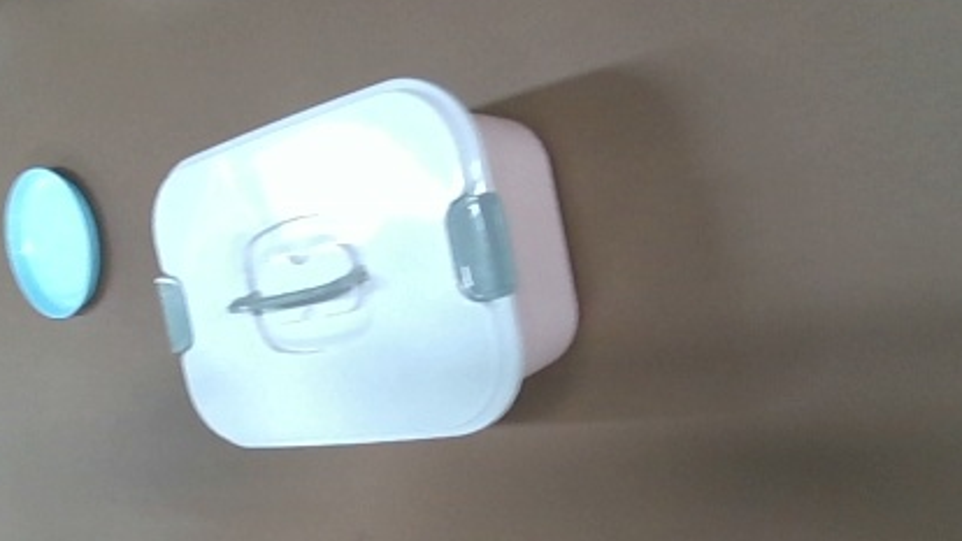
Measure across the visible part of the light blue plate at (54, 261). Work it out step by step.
Physical size ≈ 18.5 cm
Opposite edges: (40, 167), (64, 316)
Size in the image = √((64 - 40)² + (316 - 167)²) = 151 px
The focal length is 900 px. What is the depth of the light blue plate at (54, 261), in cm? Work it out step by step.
Distance from the camera = focal length × physical size / size in the image = 900 × 18.5 / 151 = 110.3 cm
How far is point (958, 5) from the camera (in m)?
0.515
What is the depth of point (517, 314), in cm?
57.0
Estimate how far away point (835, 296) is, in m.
0.586
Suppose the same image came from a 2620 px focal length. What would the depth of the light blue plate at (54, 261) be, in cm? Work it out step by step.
Distance from the camera = focal length × physical size / size in the image = 2620 × 18.5 / 151 = 321.0 cm
